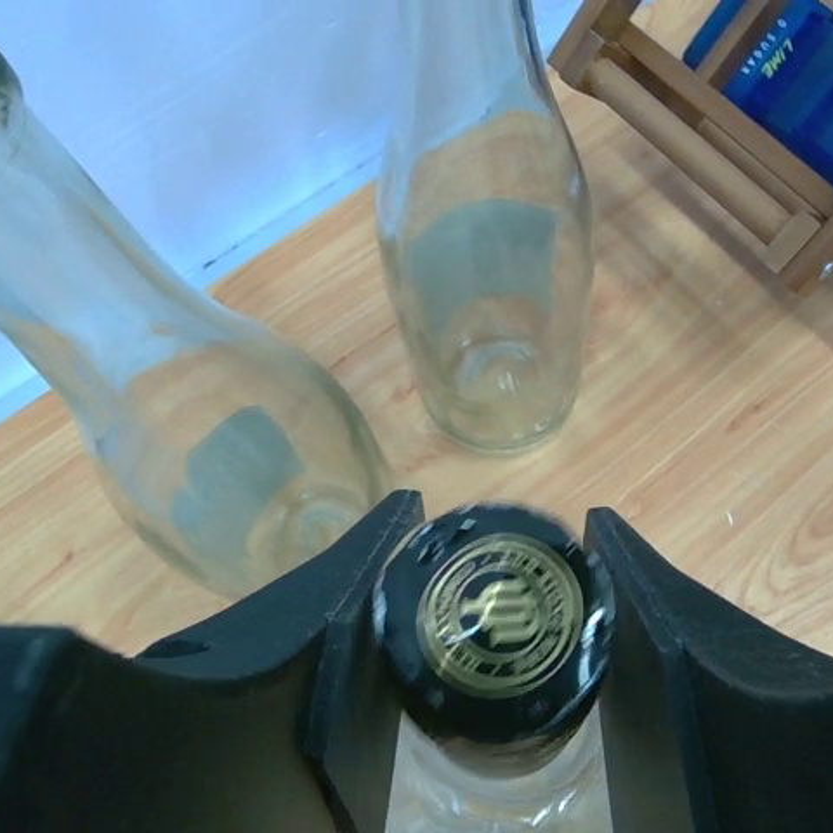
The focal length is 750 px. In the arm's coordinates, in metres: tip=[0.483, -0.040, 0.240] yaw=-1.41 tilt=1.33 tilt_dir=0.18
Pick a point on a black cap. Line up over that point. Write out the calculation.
Black cap: pixel (495, 597)
Spot straight below the gripper: (546, 672)
Gap right in the image ~ 0.003 m
Gap up in the image ~ -0.025 m, after correcting for the viewing angle (in raw pixels, the point is above the landing spot)
Image right, in the arm's axes = (cos(yaw), sin(yaw)) = (cos(-1.41), sin(-1.41)) = (0.160, -0.987)
Image up, in the arm's axes = (-sin(yaw), cos(yaw)) = (0.987, 0.160)
Move = gap right * image right + gap up * image up = 0.003 * (0.160, -0.987) + (-0.025) * (0.987, 0.160) = (-0.024, -0.007) m
Target = tip + move = (0.483, -0.040) + (-0.024, -0.007) = (0.459, -0.047) m
Length of the move = sqrt((-0.024)**2 + (-0.007)**2) = 0.025 m
Lined up before moving (within 0.02 m)? 0.025 >= 0.02, so no
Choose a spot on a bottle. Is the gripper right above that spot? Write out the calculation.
Bottle: pixel (479, 191)
Spot straight below the gripper: (546, 672)
Gap right in the image ~ -0.013 m
Gap up in the image ~ 0.117 m
Image right, in the arm's axes = (cos(yaw), sin(yaw)) = (cos(-1.41), sin(-1.41)) = (0.160, -0.987)
Image up, in the arm's axes = (-sin(yaw), cos(yaw)) = (0.987, 0.160)
Move = gap right * image right + gap up * image up = -0.013 * (0.160, -0.987) + 0.117 * (0.987, 0.160) = (0.113, 0.032) m
Target = tip + move = (0.483, -0.040) + (0.113, 0.032) = (0.596, -0.008) m
Length of the move = sqrt(0.113**2 + 0.032**2) = 0.117 m
Lined up (within 0.02 m)? 0.117 >= 0.02, so no
